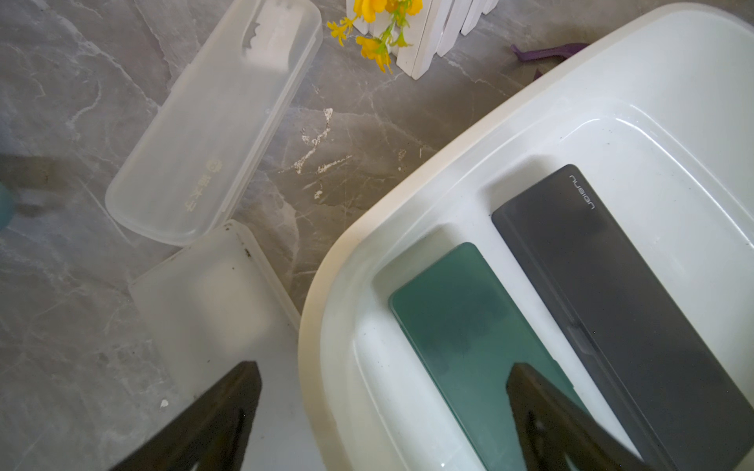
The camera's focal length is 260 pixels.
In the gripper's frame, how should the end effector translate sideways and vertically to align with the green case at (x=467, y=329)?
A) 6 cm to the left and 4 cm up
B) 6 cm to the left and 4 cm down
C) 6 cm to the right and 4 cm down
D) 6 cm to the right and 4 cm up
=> C
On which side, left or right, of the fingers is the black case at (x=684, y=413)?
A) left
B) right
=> B
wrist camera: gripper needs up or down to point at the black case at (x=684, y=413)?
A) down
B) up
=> A
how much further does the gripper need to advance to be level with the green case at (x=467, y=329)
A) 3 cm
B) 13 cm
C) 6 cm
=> C
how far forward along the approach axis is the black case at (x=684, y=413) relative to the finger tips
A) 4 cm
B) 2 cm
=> A
